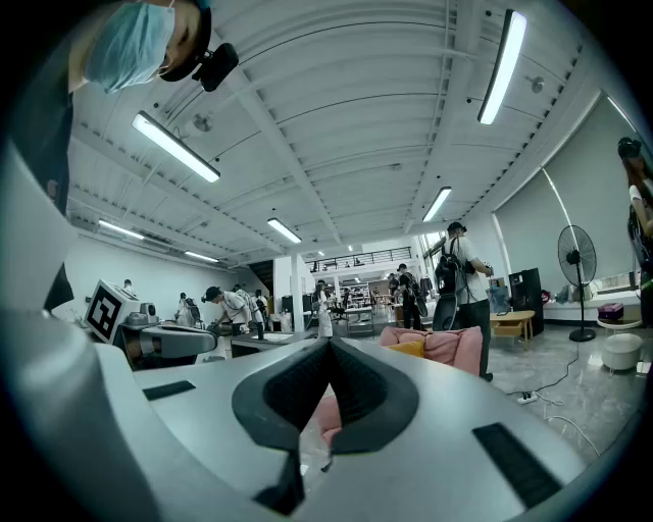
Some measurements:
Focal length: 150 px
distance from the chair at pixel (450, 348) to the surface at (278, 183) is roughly 2.8 m
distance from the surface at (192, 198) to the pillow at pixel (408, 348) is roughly 3.5 m
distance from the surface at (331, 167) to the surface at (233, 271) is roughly 5.4 m
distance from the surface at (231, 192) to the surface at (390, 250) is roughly 5.4 m
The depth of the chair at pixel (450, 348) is 0.6 m.
